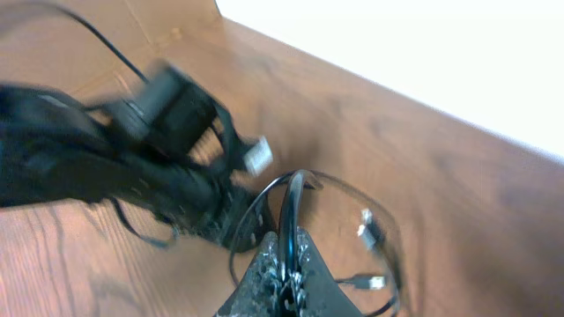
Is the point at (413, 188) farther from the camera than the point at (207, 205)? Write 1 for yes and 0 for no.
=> 1
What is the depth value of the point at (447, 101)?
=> 0.448 m
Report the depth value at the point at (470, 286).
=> 0.323 m
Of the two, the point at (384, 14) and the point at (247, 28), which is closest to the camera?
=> The point at (384, 14)
